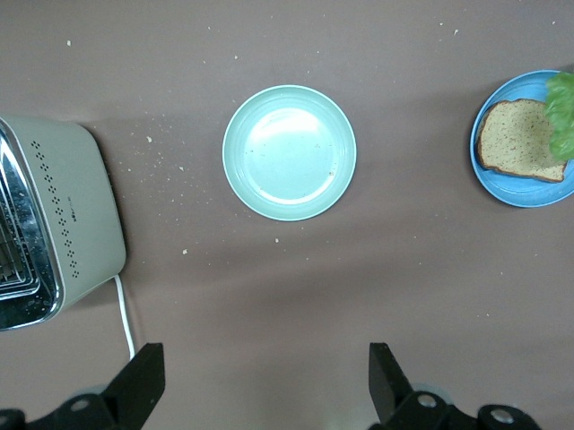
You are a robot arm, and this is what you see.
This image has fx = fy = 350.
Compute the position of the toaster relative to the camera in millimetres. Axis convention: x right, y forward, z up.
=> (-266, 404, -33)
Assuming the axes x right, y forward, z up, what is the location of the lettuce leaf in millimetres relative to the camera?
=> (372, 476, 153)
